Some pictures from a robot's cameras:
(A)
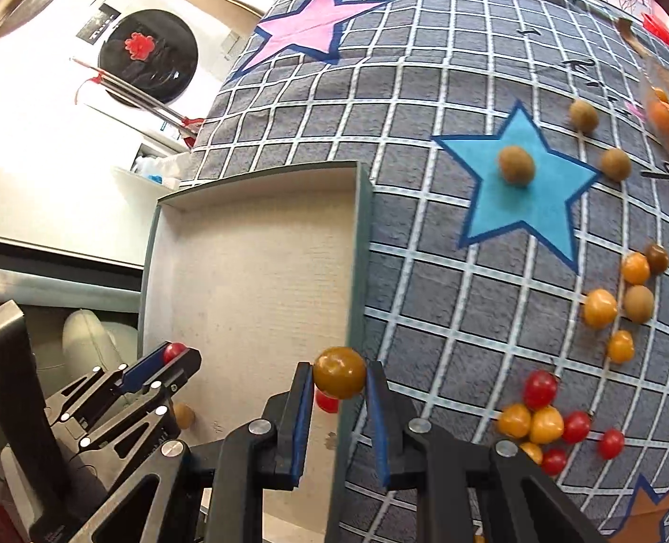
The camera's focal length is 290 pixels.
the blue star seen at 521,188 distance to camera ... 16.4 cm
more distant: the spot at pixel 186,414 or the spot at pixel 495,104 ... The spot at pixel 186,414
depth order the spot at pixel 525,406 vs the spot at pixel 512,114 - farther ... The spot at pixel 512,114
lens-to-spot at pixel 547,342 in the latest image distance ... 14.2 cm
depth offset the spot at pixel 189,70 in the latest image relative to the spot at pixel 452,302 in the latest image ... 75.5 cm
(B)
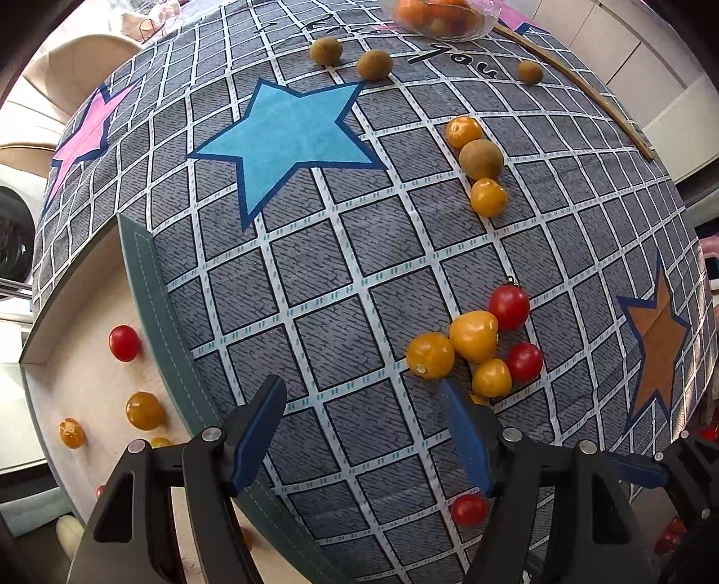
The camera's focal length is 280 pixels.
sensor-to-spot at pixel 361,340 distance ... 13.2 cm
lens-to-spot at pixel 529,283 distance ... 13.5 cm
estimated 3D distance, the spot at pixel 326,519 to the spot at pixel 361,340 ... 10.4 cm
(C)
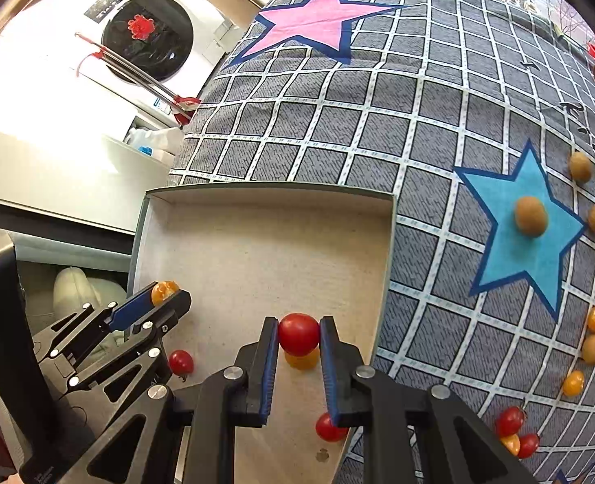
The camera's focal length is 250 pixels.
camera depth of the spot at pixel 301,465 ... 14.1 cm
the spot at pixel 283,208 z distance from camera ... 18.3 cm
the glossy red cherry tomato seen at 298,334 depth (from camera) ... 10.5 cm
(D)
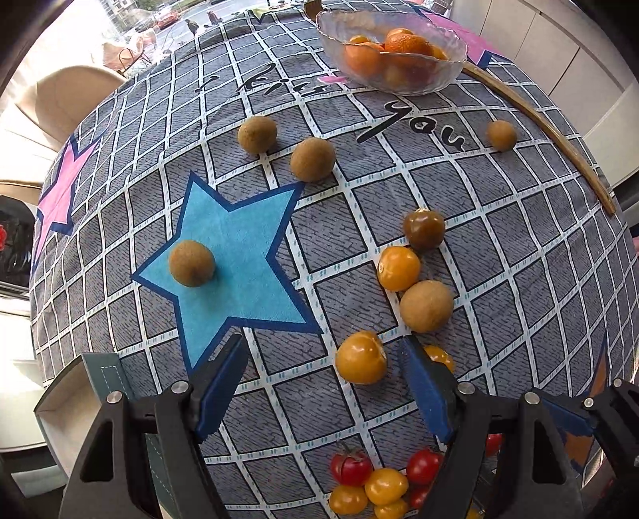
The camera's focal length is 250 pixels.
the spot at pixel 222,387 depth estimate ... 7.8 cm
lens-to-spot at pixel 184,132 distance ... 16.5 cm
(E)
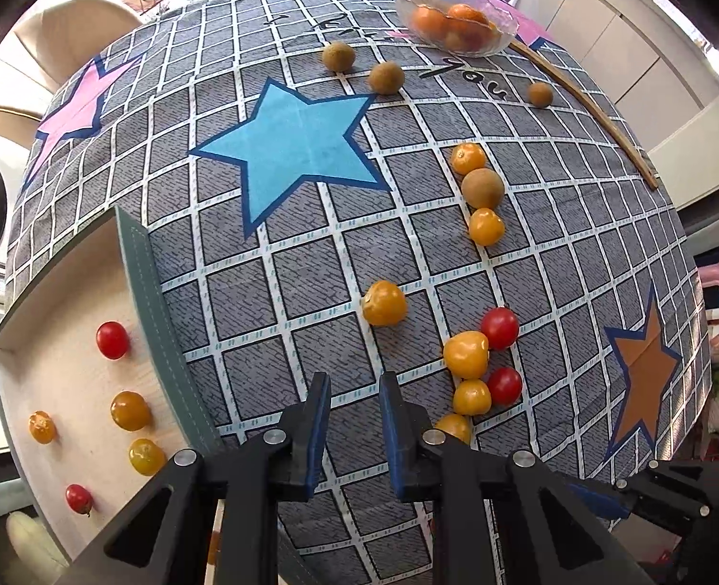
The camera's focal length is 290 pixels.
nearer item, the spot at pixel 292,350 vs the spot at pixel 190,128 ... The spot at pixel 292,350
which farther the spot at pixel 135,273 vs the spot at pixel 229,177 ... The spot at pixel 229,177
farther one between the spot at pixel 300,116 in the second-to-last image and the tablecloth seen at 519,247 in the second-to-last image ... The spot at pixel 300,116 in the second-to-last image
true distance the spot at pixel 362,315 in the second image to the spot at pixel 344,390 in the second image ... 3.7 cm
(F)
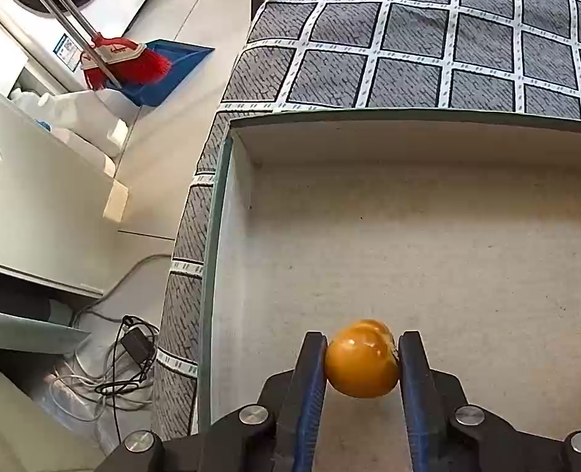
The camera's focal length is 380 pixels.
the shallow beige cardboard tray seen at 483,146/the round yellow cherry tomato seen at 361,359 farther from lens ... The shallow beige cardboard tray
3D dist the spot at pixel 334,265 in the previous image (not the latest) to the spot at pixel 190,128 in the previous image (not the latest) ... 15.8 cm
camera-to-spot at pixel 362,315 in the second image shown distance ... 13.3 cm
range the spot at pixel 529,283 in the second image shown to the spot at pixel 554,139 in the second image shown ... 13.4 cm
